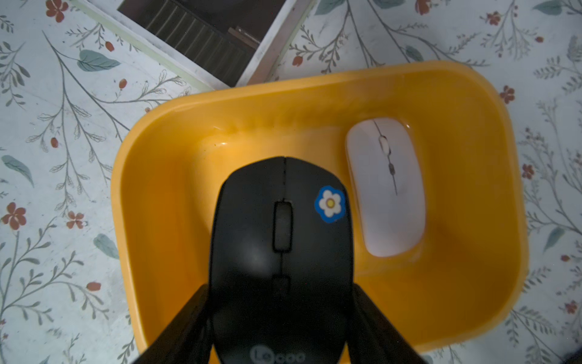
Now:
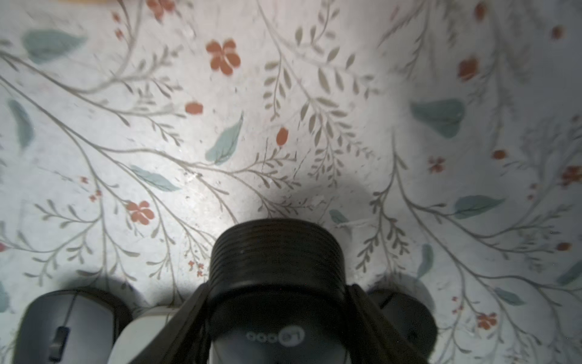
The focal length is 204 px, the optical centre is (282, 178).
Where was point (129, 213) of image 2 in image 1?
out of view
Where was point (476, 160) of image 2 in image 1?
out of view
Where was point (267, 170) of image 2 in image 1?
out of view
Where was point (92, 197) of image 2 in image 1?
out of view
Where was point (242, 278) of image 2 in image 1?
moved
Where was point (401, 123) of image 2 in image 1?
out of view
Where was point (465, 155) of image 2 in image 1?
out of view
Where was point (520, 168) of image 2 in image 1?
out of view
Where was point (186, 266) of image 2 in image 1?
out of view
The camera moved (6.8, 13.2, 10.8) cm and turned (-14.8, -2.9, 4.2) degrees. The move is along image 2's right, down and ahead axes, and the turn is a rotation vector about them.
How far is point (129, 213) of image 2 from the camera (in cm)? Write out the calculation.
Match in image 1: out of view, so can't triangulate
Depth by eye ≈ 12.0 cm
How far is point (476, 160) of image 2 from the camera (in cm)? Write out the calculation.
Match in image 1: out of view, so can't triangulate
Depth by eye ≈ 12.2 cm
